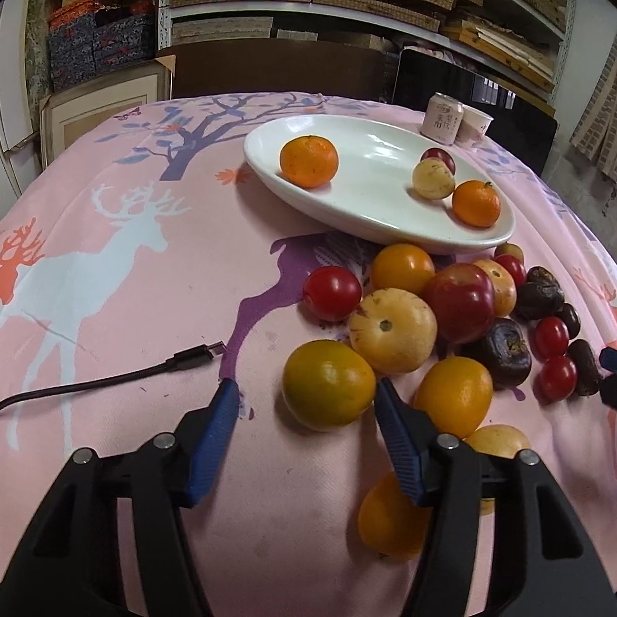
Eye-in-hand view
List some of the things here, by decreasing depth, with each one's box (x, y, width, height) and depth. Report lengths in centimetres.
1. white paper cup: [455, 104, 39, 43], 38.4 cm
2. white can: [421, 93, 43, 52], 37.5 cm
3. white oval plate: [244, 114, 271, 140], 22.9 cm
4. pale yellow round fruit: [412, 158, 44, 42], 21.5 cm
5. orange fruit: [452, 180, 49, 48], 20.3 cm
6. orange fruit: [280, 135, 59, 53], 19.8 cm
7. red cherry tomato: [494, 254, 32, 34], 17.9 cm
8. dark brown wrinkled fruit: [515, 282, 50, 39], 16.0 cm
9. orange fruit: [371, 243, 64, 53], 14.9 cm
10. red cherry tomato: [533, 317, 36, 43], 14.8 cm
11. red cherry tomato: [303, 266, 59, 56], 14.4 cm
12. dark brown wrinkled fruit: [459, 318, 73, 71], 13.3 cm
13. pale yellow round fruit: [348, 288, 89, 86], 12.3 cm
14. orange fruit: [414, 356, 79, 83], 10.6 cm
15. orange fruit: [282, 340, 94, 91], 10.3 cm
16. orange fruit: [357, 471, 74, 89], 7.6 cm

